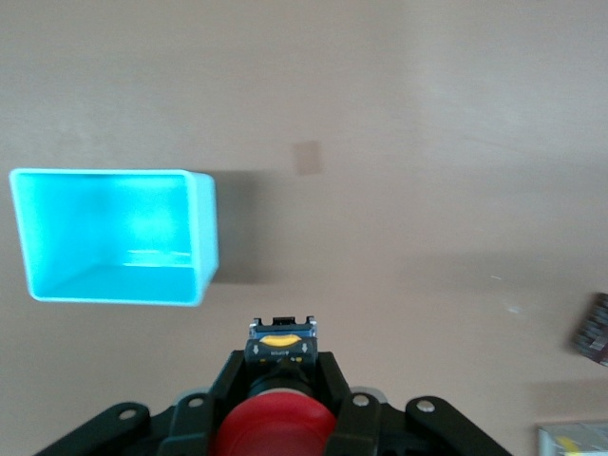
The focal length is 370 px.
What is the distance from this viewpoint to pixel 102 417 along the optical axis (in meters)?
0.108

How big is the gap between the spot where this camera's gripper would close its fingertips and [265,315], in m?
0.209

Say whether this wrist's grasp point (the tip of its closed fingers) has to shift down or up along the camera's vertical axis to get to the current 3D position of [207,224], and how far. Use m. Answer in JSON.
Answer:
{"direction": "up", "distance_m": 0.069}

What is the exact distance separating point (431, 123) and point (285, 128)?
12.9 centimetres

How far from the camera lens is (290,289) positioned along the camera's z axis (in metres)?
0.362

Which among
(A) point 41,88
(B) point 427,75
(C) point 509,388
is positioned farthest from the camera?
(C) point 509,388

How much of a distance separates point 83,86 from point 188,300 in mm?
219

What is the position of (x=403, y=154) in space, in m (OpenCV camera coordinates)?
(0.086, -0.069, 0.328)

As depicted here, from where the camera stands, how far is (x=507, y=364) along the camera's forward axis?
1.200 feet

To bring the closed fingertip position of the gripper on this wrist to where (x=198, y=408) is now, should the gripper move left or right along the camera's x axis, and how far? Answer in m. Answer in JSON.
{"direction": "left", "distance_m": 0.023}

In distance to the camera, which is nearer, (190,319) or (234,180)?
(234,180)

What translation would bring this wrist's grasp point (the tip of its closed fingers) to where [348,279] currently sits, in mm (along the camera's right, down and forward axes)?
(50, -16, 192)

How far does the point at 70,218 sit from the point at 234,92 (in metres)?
0.189

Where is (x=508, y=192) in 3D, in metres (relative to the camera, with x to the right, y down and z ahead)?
(0.182, -0.036, 0.329)

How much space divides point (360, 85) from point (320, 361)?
250 millimetres

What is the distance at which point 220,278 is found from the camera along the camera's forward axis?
364 mm

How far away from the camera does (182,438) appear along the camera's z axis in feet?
0.299

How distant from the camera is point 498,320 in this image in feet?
1.170

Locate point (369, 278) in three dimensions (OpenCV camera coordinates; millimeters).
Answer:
(60, 45, 355)

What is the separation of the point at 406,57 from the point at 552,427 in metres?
0.392

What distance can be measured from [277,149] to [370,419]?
0.267 metres

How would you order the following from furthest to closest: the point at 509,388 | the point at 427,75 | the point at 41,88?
the point at 509,388, the point at 41,88, the point at 427,75

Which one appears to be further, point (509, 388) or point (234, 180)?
point (509, 388)

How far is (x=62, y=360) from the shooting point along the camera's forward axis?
394mm

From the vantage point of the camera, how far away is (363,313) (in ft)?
1.191

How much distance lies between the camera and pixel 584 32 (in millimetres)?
298

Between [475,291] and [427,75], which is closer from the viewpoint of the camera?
[427,75]
